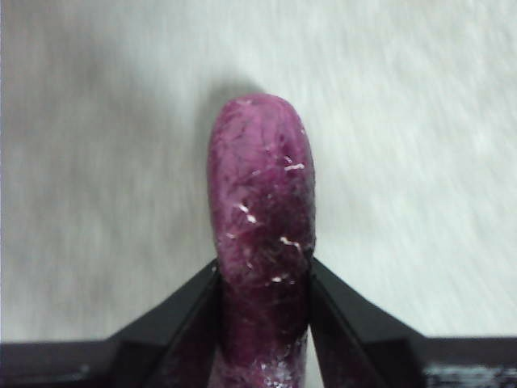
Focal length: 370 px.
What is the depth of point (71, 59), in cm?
15.1
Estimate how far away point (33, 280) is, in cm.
14.8
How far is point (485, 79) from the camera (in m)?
0.170
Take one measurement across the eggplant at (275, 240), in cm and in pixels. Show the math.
Actual span ~ 3.1 cm
Edges: (214, 240), (314, 240)
Span in pixels = 314 - 214 = 100 px
